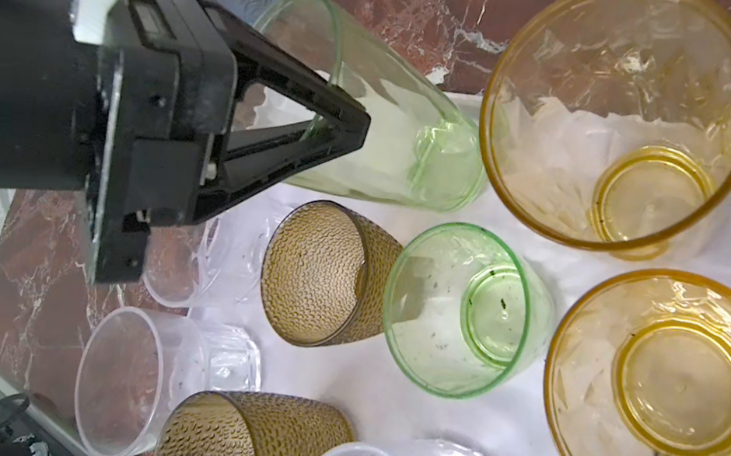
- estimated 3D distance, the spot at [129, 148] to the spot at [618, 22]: 6.1 in
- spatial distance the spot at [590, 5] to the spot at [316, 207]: 6.9 in
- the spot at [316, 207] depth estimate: 11.6 in
